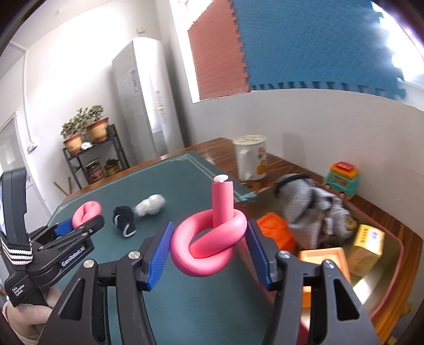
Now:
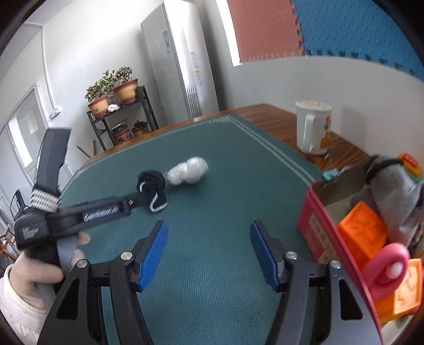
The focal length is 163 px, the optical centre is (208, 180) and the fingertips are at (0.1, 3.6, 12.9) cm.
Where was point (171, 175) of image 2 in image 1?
[138, 208]
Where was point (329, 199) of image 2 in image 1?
[256, 215]
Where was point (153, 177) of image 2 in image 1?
[125, 211]
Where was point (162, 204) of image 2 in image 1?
[132, 231]
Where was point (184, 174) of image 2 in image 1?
[147, 207]
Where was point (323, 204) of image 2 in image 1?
[247, 218]
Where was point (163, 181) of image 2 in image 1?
[132, 213]
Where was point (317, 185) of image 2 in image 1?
[237, 206]
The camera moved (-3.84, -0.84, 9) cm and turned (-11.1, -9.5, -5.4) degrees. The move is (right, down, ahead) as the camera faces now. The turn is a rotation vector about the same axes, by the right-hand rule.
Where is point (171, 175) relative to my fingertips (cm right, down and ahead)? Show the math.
Same point in image 1: (138, 208)
Lens distortion: small
With the camera's turn undone = (138, 208) rotated by (11.1, 9.5, 5.4) degrees = (168, 170)
Disparity in y = 170 − 175 = -5 px, too small to triangulate
Estimated depth ≈ 28.4 cm
Right of the camera ≈ -6.5 cm
Down from the camera ≈ -1.1 cm
From the fingertips = (right, down, depth) − fingertips = (-6.5, -1.1, 28.4) − (0.1, 3.6, 12.9) = (-6.6, -4.7, 15.5) cm
If I closed now, would that point be between the fingertips? no
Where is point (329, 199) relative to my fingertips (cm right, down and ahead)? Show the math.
Same point in image 1: (256, 215)
Lens distortion: too large to triangulate
Estimated depth ≈ 17.4 cm
Right of the camera ≈ 16.3 cm
Down from the camera ≈ 2.5 cm
From the fingertips = (right, down, depth) − fingertips = (16.3, 2.5, 17.4) − (0.1, 3.6, 12.9) = (16.2, -1.1, 4.5) cm
If I closed now, would that point be between the fingertips? no
